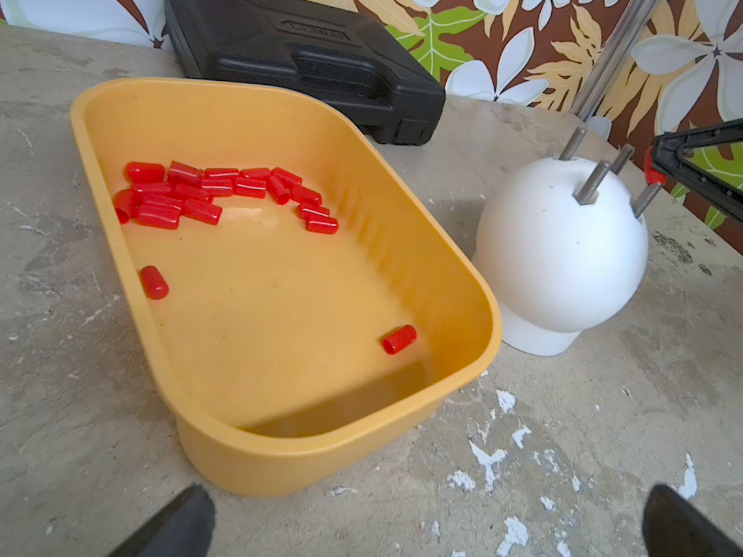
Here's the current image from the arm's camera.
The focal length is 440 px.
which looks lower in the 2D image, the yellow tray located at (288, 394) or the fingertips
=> the fingertips
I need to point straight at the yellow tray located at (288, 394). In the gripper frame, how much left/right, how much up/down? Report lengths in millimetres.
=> left: 75 millimetres; down: 71 millimetres
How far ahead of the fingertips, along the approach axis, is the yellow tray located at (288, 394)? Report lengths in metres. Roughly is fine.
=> about 0.11 metres
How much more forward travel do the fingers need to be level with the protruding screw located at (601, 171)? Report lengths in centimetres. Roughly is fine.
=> about 20 centimetres
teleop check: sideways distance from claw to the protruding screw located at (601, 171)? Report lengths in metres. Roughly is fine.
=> right: 0.10 metres
